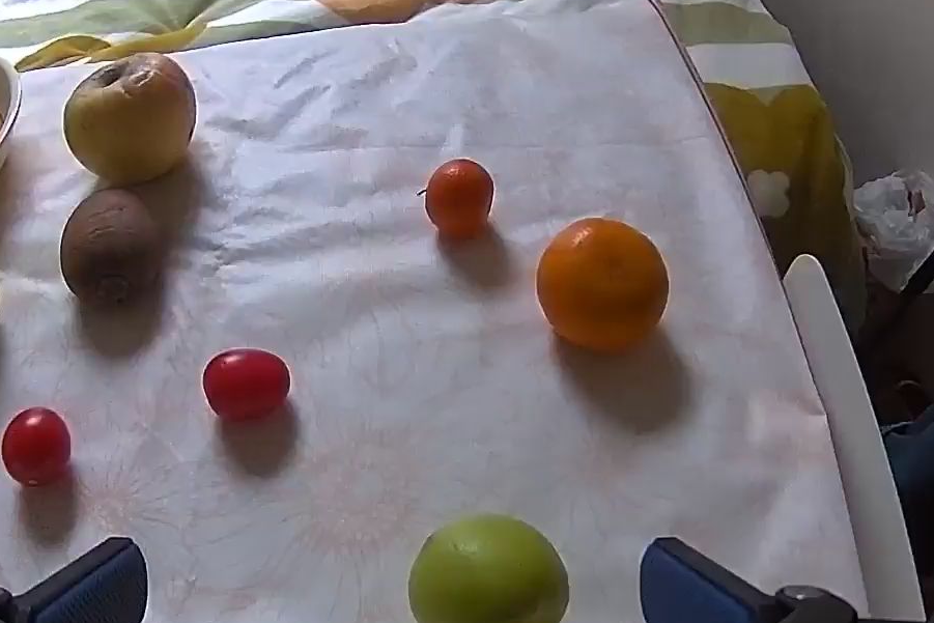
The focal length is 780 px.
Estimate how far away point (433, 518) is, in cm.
30.3
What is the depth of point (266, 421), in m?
0.33
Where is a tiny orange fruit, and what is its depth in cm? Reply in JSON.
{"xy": [459, 197], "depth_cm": 36.5}
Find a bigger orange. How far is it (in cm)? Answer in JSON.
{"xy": [603, 282], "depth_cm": 31.7}
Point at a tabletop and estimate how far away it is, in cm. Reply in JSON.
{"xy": [482, 67], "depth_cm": 46.3}
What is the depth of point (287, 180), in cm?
40.9
